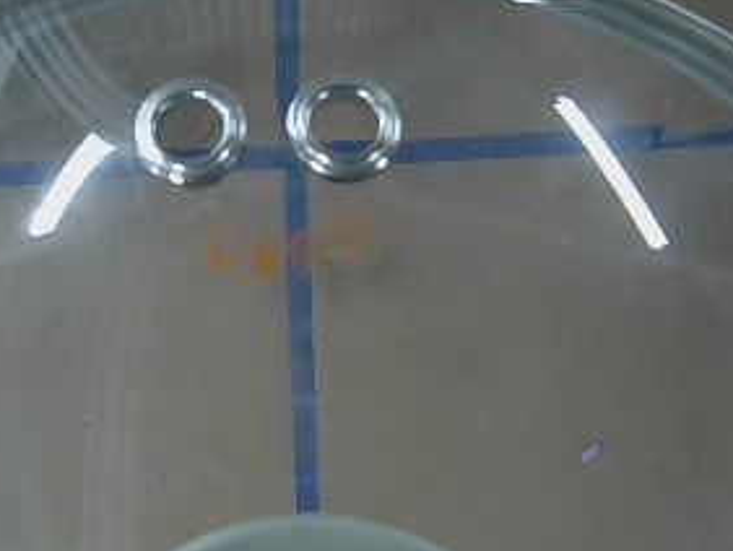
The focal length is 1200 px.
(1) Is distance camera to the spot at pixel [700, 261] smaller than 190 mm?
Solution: no
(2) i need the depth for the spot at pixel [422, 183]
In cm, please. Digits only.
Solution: 48.2
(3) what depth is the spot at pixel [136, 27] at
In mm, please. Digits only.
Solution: 222
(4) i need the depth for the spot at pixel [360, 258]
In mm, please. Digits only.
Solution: 493
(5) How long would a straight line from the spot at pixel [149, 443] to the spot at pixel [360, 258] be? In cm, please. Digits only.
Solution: 11.3
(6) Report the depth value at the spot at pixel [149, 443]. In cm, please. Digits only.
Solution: 46.6
